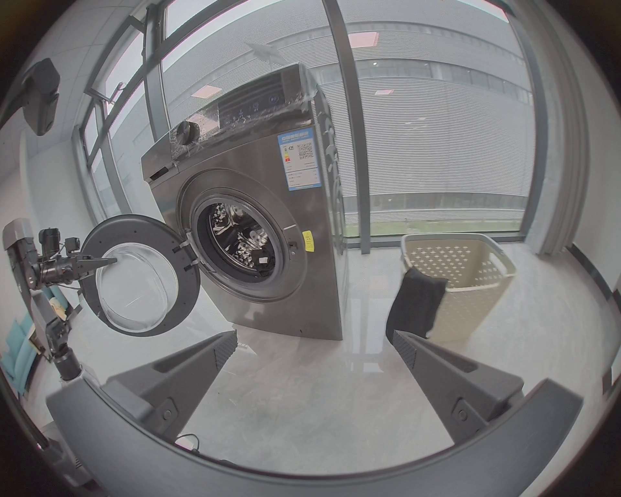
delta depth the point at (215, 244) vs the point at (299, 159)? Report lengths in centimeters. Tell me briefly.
Close to 28.0 centimeters.
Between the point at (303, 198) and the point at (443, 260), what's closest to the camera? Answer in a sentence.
Pretty sure it's the point at (303, 198).
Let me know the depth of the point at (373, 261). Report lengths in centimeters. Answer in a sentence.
Its depth is about 101.8 centimeters.
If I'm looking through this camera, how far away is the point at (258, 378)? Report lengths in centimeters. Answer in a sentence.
The camera is 52.8 centimeters from the point at (258, 378).
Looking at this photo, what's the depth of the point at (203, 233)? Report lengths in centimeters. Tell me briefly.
Roughly 50.7 centimeters.
